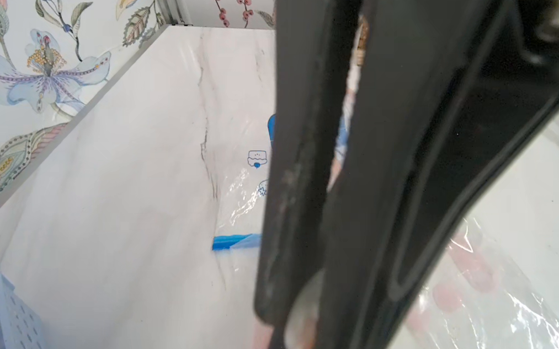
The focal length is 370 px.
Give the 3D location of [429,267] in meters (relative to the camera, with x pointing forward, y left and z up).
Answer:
(0.065, -0.026, -0.014)

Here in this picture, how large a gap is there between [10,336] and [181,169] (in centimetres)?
22.9

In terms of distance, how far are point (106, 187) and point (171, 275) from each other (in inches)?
6.32

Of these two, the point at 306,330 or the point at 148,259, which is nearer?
the point at 306,330

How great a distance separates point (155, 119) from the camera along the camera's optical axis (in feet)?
1.815

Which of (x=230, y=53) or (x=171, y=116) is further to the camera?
(x=230, y=53)

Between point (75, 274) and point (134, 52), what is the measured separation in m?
0.463

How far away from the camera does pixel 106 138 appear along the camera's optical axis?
543 millimetres

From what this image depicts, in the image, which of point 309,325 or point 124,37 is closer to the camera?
point 309,325

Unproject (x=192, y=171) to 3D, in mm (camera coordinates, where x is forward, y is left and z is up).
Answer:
(479, 108, 8)

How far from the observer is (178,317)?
371mm

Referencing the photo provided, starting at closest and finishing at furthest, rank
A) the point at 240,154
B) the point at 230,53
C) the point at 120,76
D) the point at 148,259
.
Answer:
the point at 148,259 → the point at 240,154 → the point at 230,53 → the point at 120,76

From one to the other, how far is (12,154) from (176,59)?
0.886ft

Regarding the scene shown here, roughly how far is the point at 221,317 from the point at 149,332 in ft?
0.214

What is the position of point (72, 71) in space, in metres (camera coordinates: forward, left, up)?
(0.621, 0.344, 0.165)

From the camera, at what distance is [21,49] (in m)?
0.537

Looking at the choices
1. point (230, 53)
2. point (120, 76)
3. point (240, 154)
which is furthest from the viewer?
point (120, 76)

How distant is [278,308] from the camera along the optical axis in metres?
0.076

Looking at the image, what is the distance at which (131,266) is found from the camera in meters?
0.411

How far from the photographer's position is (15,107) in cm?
54.6

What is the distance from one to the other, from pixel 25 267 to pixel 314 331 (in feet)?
1.491

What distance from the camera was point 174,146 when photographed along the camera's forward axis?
1.681ft

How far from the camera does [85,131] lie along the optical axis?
0.559m
